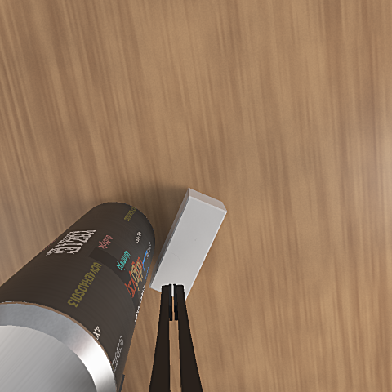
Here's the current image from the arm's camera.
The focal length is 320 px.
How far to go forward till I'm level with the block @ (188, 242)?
About 40 mm

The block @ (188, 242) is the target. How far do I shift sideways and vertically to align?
Right: 10 mm and up: 1 mm

